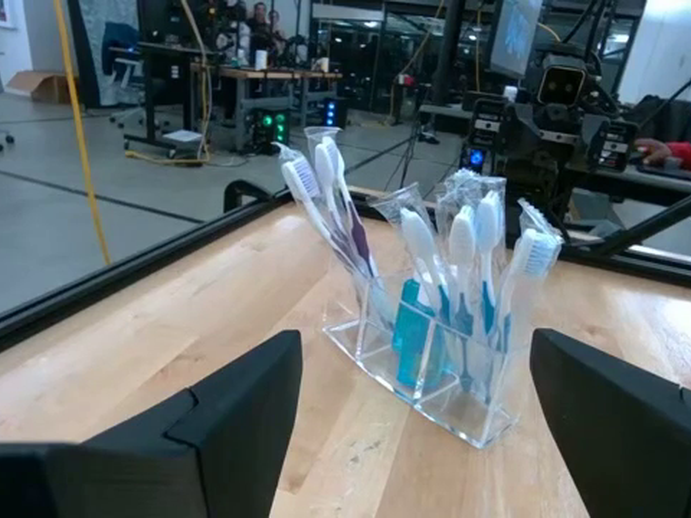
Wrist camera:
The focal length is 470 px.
- How long is a straight line from the fingertips to the toothbrush at pixel x=464, y=321? (Unit: inches)
- 9 inches
